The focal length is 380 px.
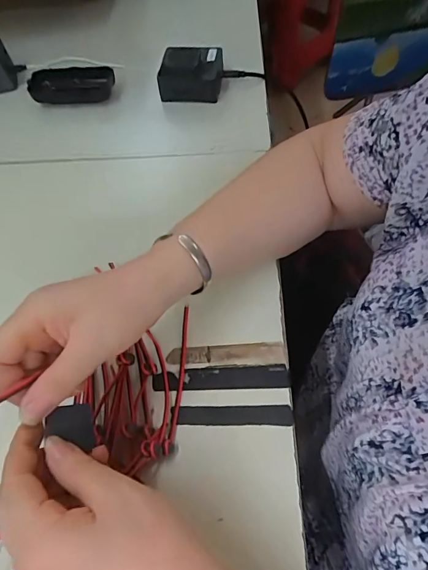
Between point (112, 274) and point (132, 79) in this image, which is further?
point (132, 79)

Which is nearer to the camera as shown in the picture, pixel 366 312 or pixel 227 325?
pixel 366 312

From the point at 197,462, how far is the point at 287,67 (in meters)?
1.354

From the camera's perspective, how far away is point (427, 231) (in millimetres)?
253

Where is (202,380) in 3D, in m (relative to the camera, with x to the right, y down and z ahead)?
(-0.010, 0.082, 0.326)

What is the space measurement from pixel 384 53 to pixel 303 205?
42.42 inches

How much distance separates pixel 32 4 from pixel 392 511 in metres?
0.799

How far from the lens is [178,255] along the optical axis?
28.5cm

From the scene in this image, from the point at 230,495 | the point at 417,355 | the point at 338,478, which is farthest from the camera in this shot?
the point at 338,478

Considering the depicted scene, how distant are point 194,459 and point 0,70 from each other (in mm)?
549

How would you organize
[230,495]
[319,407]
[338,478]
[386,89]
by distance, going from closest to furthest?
[230,495] < [338,478] < [319,407] < [386,89]

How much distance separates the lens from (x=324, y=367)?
511mm

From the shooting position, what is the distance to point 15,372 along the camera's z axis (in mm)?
237

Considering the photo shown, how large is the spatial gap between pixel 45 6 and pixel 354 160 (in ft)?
1.991

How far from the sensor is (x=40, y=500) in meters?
0.193

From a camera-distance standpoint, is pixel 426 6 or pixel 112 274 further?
pixel 426 6

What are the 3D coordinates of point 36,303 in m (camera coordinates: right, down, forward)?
(-0.112, 0.011, 0.241)

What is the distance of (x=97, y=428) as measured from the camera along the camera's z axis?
0.958 feet

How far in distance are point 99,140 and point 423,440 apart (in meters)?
0.536

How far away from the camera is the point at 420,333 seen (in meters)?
0.243

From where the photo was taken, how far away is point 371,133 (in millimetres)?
299

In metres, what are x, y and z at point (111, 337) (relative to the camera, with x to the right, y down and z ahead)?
(-0.068, 0.035, 0.254)

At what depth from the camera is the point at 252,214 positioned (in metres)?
0.342
